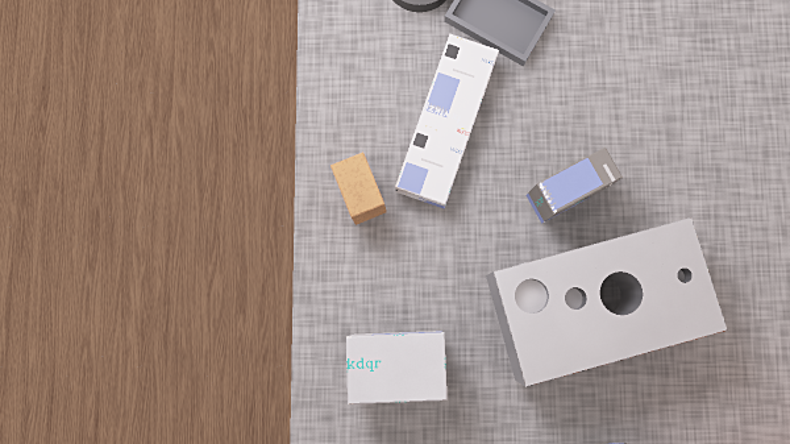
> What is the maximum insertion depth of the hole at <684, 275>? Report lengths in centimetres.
roughly 1.9 cm
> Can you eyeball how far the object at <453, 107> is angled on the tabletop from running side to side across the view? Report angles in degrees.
roughly 71°
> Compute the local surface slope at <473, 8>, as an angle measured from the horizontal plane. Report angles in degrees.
roughly 0°
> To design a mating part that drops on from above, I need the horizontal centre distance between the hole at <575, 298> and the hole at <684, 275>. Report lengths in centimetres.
roughly 7.5 cm
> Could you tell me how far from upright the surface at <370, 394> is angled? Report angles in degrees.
roughly 90°
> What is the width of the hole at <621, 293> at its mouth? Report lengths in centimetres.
roughly 2.9 cm
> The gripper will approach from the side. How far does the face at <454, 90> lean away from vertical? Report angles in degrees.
roughly 90°
